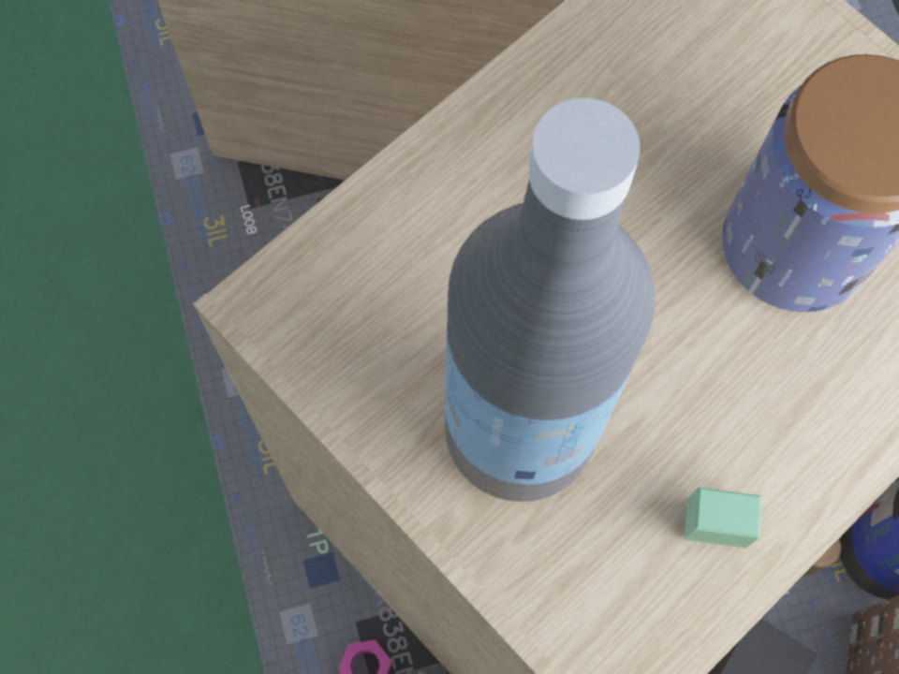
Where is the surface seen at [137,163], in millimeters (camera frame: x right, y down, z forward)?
(-468, -260, 1909)

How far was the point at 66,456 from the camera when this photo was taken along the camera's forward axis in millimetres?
1760

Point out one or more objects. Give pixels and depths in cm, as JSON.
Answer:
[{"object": "block", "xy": [723, 518], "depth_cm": 59.7}]

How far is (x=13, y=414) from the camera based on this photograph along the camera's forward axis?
1.779 metres

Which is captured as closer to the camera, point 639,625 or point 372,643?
point 639,625

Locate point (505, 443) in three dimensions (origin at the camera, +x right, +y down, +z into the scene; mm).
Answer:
(23, 44, 528)

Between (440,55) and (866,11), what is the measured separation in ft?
1.789

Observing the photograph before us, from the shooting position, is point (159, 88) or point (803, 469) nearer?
point (803, 469)

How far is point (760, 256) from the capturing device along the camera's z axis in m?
0.623

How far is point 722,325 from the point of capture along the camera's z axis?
66.0 centimetres

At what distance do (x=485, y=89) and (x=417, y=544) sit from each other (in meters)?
0.255

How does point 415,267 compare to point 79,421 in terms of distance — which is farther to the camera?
point 79,421

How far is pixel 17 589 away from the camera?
1.699m

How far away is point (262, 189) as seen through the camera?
1.222 m

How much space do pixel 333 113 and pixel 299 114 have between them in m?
0.035

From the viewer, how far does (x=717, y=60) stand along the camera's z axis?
0.712 m

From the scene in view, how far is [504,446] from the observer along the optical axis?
0.534 meters

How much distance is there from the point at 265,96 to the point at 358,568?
412 millimetres
